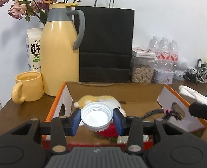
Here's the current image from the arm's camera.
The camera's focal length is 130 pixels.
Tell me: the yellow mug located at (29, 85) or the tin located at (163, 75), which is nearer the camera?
yellow mug
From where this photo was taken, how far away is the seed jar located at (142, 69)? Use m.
0.557
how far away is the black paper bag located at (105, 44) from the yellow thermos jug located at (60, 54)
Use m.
0.216
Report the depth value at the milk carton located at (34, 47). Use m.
0.421
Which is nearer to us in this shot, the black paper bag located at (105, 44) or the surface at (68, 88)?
surface at (68, 88)
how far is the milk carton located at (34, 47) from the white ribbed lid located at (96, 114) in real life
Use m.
0.409
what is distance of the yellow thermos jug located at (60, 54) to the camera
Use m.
0.368
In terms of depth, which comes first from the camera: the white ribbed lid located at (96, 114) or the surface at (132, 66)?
white ribbed lid located at (96, 114)
